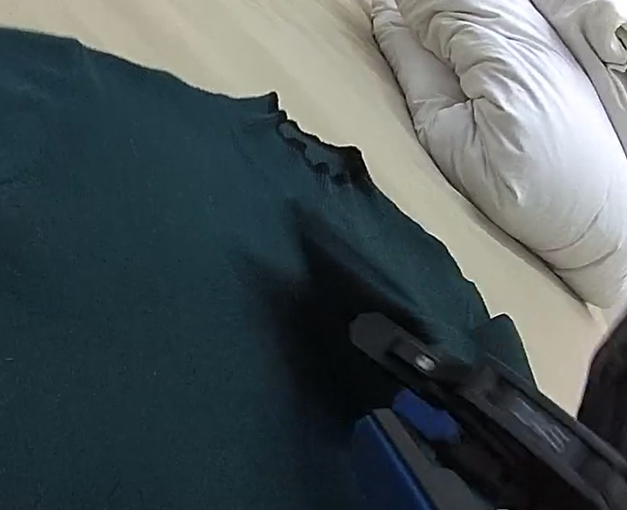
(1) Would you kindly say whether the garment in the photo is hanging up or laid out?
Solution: The garment is laid out fairly flat.
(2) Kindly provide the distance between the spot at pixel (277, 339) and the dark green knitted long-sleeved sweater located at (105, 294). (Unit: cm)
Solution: Roughly 9.3 cm
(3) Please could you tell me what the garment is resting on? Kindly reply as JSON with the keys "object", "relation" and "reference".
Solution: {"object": "garment", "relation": "on", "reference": "beige sheet"}
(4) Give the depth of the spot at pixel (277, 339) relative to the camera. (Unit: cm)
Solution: Roughly 25.5 cm
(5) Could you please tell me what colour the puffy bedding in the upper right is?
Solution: The puffy bedding is white.
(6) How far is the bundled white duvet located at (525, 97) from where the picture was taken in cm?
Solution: Roughly 62.3 cm
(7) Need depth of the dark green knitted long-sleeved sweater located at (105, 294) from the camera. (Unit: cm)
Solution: Roughly 19.2 cm
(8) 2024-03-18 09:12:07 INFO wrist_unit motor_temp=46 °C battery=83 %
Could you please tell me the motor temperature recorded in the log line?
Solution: The recorded motor temperature is 46 °C.
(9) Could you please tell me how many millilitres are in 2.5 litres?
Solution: 2,500 millilitres
